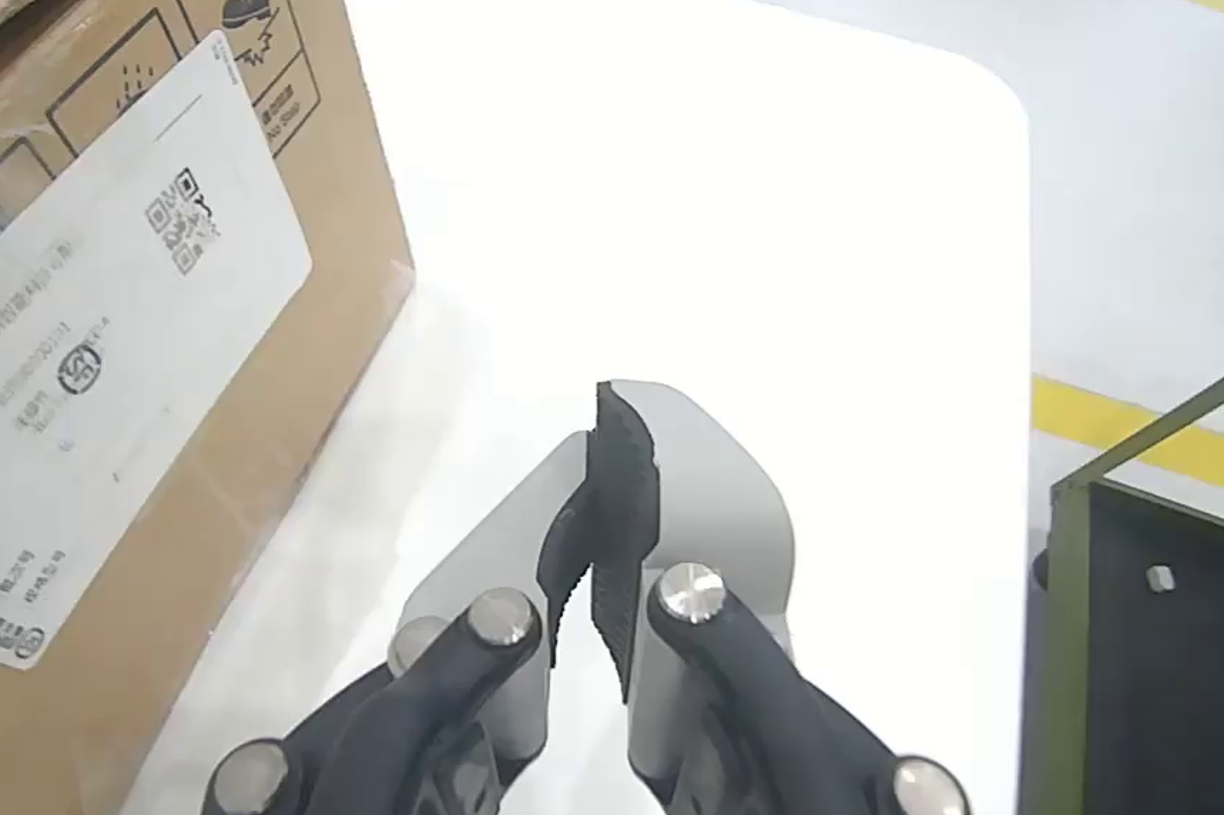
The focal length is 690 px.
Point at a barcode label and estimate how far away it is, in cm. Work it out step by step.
Pixel: (177, 214)
Endpoints: (164, 188), (204, 251)
Size in the image = sqrt((204 - 164)^2 + (251 - 188)^2) = 75 px
True size ≈ 1.7 cm
Depth = focal length * true size / size in the image = 690 * 1.7 / 75 = 15.6 cm
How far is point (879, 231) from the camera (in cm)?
32.0
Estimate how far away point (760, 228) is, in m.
0.32
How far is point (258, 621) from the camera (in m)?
0.23
